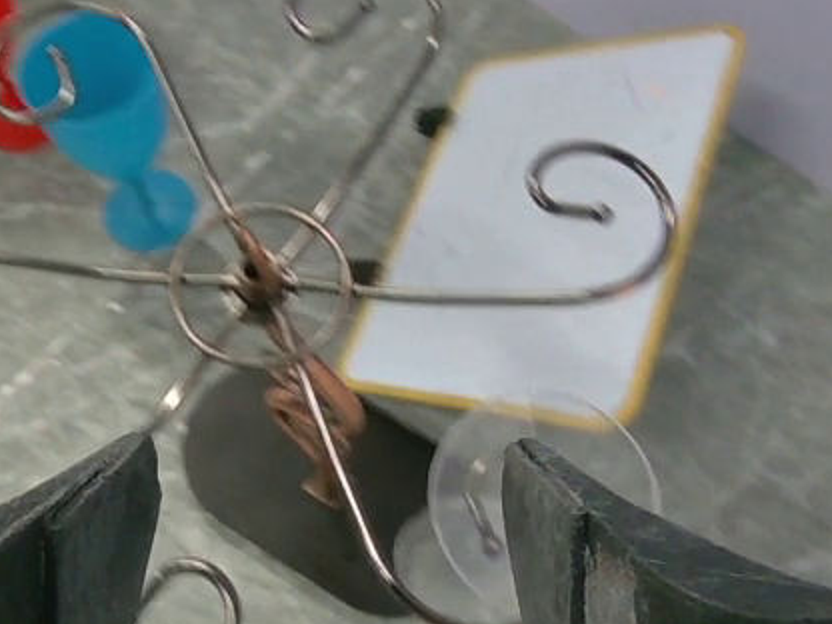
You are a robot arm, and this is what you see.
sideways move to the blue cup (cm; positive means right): -14.8
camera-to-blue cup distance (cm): 47.5
